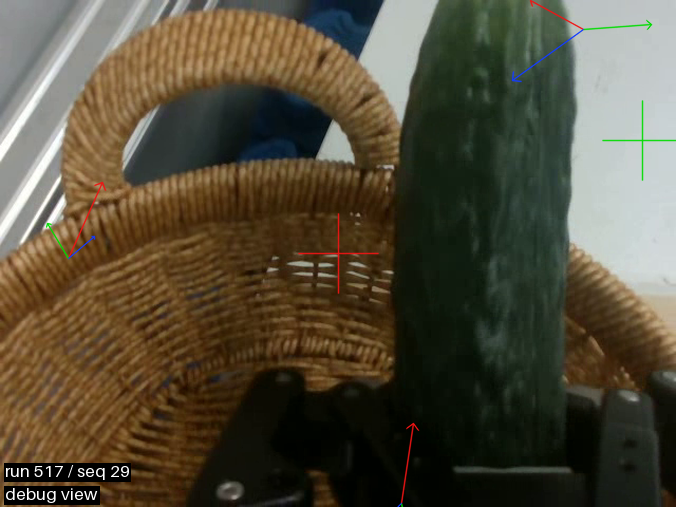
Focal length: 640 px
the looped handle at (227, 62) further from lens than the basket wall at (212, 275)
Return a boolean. False
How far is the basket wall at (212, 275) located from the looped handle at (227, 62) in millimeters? Around 87 mm
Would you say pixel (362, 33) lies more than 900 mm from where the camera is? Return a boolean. False
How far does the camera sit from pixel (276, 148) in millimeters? Around 571 mm
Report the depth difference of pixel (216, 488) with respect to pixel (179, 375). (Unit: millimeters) Around -142 mm
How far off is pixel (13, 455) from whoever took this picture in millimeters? Around 220 mm
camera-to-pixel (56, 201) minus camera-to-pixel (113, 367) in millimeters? Around 139 mm
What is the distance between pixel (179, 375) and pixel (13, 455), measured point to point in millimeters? Around 61 mm
